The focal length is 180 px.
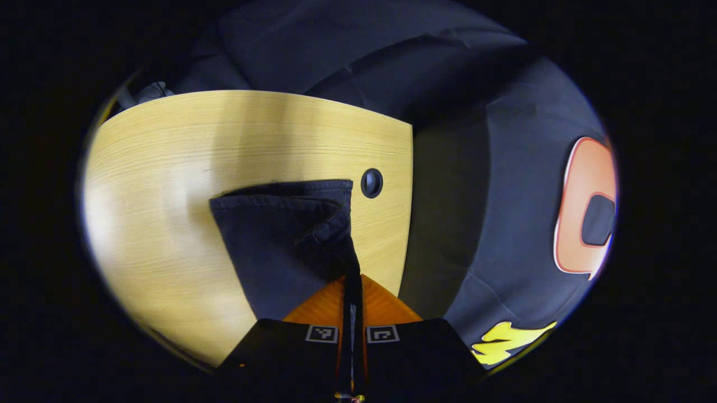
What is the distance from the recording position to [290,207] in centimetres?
21.2

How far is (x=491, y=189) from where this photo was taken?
224 mm

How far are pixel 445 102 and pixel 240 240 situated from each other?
43.3 cm

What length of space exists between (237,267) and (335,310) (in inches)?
6.74

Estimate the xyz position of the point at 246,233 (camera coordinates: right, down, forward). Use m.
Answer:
(-0.132, 0.038, 0.181)

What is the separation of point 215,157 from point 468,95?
39.5 centimetres

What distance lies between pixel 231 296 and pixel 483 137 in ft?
1.531

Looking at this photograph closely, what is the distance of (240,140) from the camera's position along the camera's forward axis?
16.1cm

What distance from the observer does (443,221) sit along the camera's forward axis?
0.324m

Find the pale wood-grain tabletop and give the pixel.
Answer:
(168, 168)

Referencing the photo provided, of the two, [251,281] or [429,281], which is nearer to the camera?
[251,281]

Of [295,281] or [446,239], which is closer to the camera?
[295,281]

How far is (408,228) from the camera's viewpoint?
1.466 feet

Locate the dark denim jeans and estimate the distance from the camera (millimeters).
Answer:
[280,235], 208 millimeters

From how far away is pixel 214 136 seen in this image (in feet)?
0.452

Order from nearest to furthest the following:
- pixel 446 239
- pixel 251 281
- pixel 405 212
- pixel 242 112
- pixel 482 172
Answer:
pixel 242 112 < pixel 251 281 < pixel 482 172 < pixel 446 239 < pixel 405 212

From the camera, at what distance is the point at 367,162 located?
0.307 meters

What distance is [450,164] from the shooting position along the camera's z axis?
0.966 ft

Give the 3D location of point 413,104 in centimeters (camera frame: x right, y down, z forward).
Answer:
(13.7, -28.3, 36.5)
